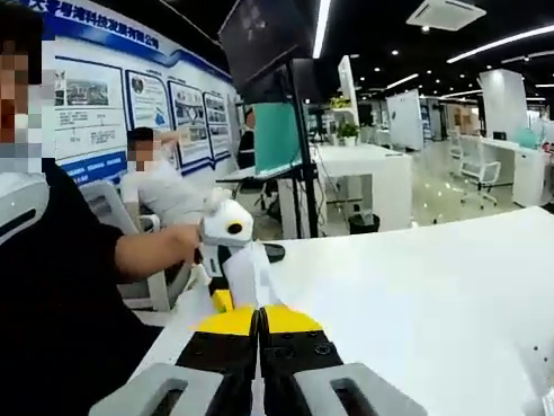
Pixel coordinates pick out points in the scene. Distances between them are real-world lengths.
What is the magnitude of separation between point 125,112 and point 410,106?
8.899 ft

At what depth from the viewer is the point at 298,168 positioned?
35.70 inches

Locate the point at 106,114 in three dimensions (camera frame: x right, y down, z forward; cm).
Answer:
(-131.3, -72.3, 138.2)

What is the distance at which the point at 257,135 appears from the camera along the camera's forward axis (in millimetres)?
747

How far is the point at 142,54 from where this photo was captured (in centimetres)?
174.3

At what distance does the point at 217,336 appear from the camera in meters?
0.079

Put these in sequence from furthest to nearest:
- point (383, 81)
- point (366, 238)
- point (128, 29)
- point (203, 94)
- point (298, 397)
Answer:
point (383, 81), point (203, 94), point (128, 29), point (366, 238), point (298, 397)

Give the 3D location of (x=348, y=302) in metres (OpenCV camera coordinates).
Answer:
(0.122, 0.160, 0.366)

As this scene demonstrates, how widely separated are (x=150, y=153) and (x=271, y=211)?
1.504 meters

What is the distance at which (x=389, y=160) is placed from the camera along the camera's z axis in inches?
68.99

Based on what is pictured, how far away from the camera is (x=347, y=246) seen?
0.547 meters

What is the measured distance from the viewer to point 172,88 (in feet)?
7.820

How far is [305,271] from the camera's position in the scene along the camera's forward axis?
480 mm

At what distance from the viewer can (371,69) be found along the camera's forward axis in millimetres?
4404

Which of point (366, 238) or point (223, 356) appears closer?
point (223, 356)

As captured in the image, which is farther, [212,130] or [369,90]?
[369,90]

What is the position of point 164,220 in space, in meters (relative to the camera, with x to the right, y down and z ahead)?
(-0.694, 0.082, 1.358)

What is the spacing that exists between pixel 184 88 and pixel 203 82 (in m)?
0.722

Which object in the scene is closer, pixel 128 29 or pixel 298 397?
pixel 298 397

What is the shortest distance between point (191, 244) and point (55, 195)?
0.834 ft

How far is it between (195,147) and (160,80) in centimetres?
105.7

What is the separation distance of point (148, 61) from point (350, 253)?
257.8cm

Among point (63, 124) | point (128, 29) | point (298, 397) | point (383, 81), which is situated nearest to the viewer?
point (298, 397)
